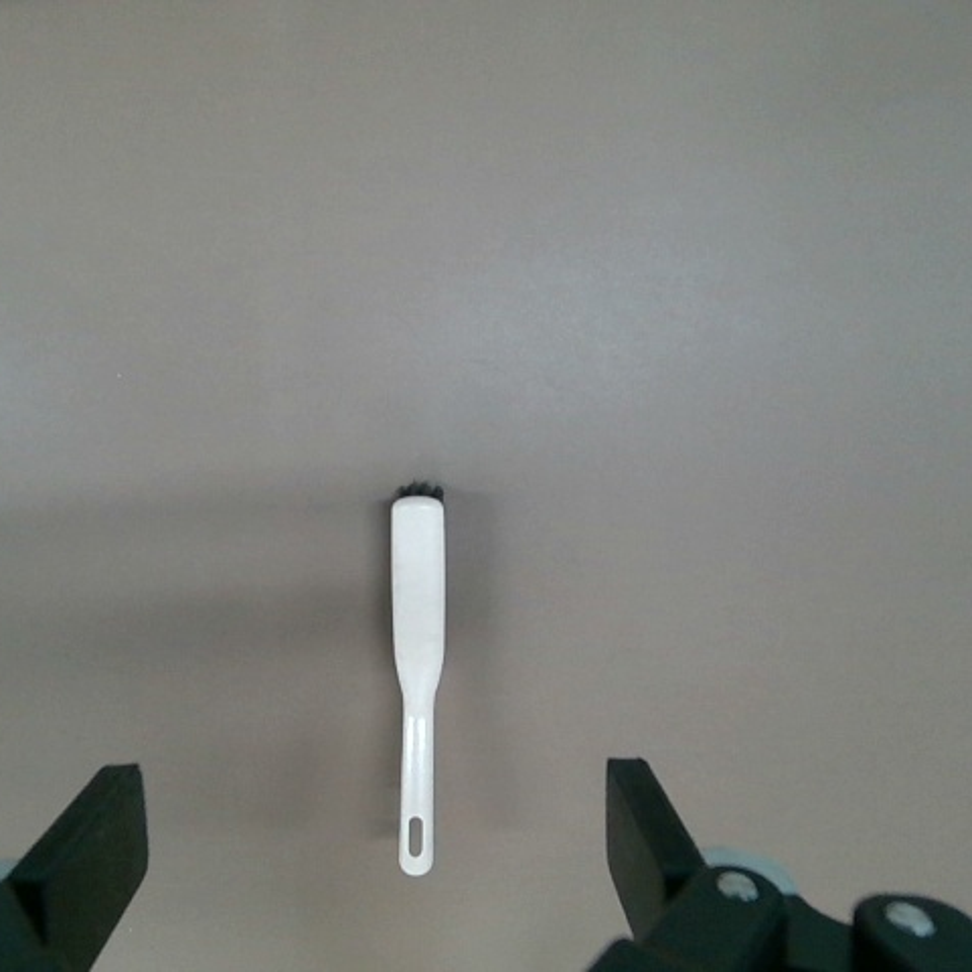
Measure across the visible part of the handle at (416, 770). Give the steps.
Physical size ≈ 11.9 cm
Endpoints: (416, 711), (416, 875)
Apparent size = 875 - 711 = 164 px
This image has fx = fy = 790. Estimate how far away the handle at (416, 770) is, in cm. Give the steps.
Depth = focal length · physical size / apparent size = 790 · 11.9 / 164 = 57.3 cm
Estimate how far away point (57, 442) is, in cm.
62.6
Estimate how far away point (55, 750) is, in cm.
65.9
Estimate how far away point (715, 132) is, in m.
0.578
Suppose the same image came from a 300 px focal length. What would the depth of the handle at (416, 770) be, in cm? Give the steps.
Depth = focal length · physical size / apparent size = 300 · 11.9 / 164 = 21.8 cm
